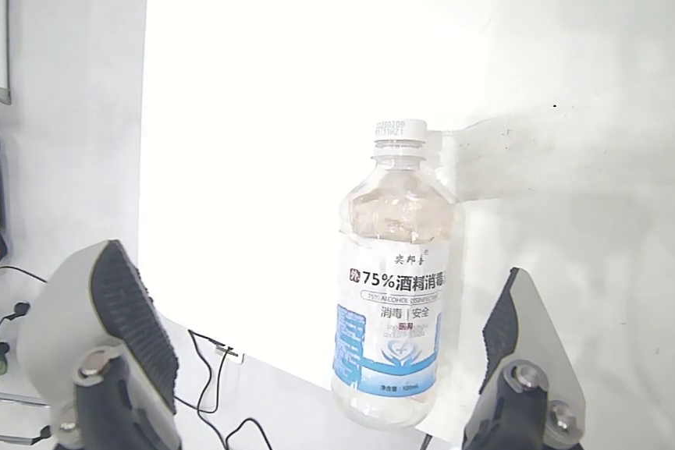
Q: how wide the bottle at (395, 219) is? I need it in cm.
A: Around 6.0 centimeters across.
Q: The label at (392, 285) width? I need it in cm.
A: About 6.0 centimeters, judging by the image.
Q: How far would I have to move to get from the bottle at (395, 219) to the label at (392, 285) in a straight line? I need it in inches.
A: approx 1.4 inches
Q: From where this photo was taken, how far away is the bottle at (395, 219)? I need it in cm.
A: I'd say 19.6 centimeters.
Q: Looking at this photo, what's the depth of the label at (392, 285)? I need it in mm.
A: Maybe 201 millimeters.
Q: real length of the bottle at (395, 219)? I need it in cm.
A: Estimated 17.3 centimeters.
